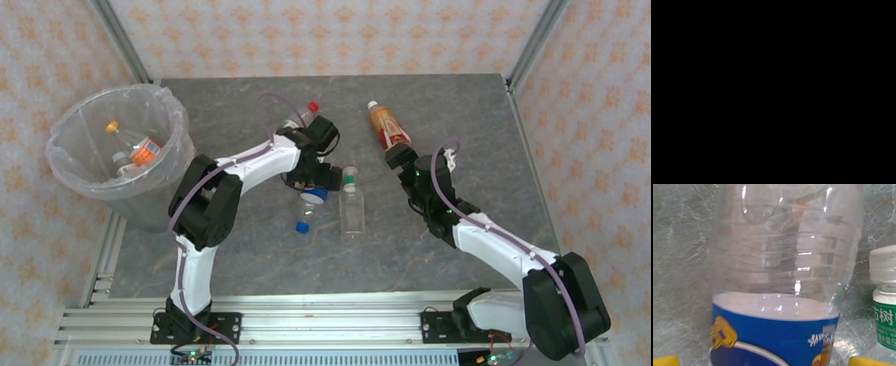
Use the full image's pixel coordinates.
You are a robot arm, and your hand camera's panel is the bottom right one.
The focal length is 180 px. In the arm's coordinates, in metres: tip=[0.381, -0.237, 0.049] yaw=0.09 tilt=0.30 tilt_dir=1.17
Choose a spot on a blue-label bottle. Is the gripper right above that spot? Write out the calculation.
Blue-label bottle: at (777, 338)
Where the gripper would land: (763, 364)
Gap right in the picture ≈ 0.004 m
Gap up in the picture ≈ 0.023 m
Picture right, in the arm's axes = (cos(yaw), sin(yaw)) = (cos(0.09), sin(0.09)) = (0.996, 0.090)
Picture up, in the arm's axes = (-sin(yaw), cos(yaw)) = (-0.090, 0.996)
Move = gap right × picture right + gap up × picture up = 0.004 × (0.996, 0.090) + 0.023 × (-0.090, 0.996) = (0.002, 0.023) m
Target = tip + move = (0.381, -0.237) + (0.002, 0.023) = (0.383, -0.214) m
Length of the move = √(0.002² + 0.023²) = 0.023 m
Lined up (within 0.02 m)? 0.023 ≥ 0.02, so no
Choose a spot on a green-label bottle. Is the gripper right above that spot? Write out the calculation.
Green-label bottle: at (893, 301)
Where the gripper would land: (763, 364)
Gap right in the picture ≈ 0.071 m
Gap up in the picture ≈ 0.030 m
Picture right, in the arm's axes = (cos(yaw), sin(yaw)) = (cos(0.09), sin(0.09)) = (0.996, 0.090)
Picture up, in the arm's axes = (-sin(yaw), cos(yaw)) = (-0.090, 0.996)
Move = gap right × picture right + gap up × picture up = 0.071 × (0.996, 0.090) + 0.030 × (-0.090, 0.996) = (0.068, 0.036) m
Target = tip + move = (0.381, -0.237) + (0.068, 0.036) = (0.449, -0.201) m
Length of the move = √(0.068² + 0.036²) = 0.077 m
Lined up (within 0.02 m)? 0.077 ≥ 0.02, so no
